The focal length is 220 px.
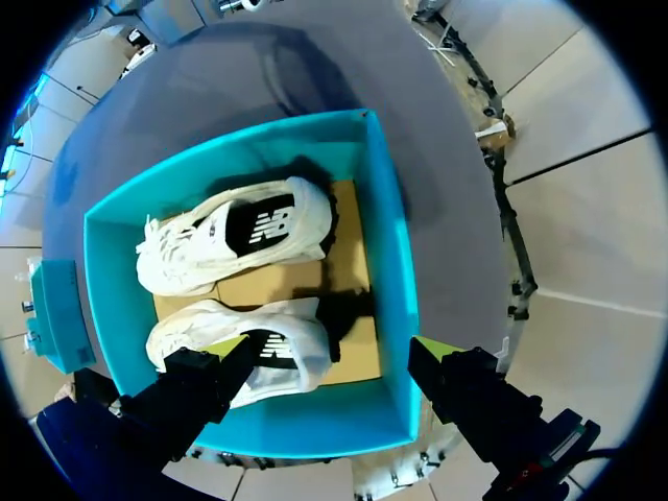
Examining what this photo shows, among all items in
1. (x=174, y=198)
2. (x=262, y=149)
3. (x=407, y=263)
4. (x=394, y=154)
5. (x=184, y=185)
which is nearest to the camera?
(x=407, y=263)

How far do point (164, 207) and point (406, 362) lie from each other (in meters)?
0.335

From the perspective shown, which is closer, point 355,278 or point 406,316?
point 406,316

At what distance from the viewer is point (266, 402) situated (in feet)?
0.798

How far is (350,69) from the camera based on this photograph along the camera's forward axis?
0.936ft

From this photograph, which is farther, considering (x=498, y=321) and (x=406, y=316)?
(x=498, y=321)

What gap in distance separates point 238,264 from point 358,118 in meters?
0.159

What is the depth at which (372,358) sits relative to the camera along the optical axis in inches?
10.97

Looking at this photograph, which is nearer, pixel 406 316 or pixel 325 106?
pixel 406 316

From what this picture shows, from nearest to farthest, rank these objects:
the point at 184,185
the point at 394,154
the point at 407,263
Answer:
the point at 407,263 < the point at 184,185 < the point at 394,154

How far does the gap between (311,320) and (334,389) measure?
0.126m

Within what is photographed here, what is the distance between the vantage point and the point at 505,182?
3.030 ft

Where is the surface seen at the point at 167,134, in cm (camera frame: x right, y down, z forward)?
(-31.5, -23.3, 28.6)

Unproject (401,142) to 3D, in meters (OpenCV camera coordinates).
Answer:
(0.103, -0.168, 0.286)

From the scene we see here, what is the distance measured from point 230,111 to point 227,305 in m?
0.315

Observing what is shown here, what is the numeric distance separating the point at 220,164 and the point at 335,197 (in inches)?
5.90

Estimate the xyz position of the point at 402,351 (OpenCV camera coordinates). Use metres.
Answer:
(0.059, 0.080, 0.167)

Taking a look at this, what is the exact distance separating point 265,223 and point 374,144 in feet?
0.476

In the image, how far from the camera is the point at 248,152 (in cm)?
17.1

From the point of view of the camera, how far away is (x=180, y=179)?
17.7cm

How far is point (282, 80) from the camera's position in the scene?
0.935 ft

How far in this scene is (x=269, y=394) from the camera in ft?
0.612

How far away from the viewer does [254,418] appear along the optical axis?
8.09 inches
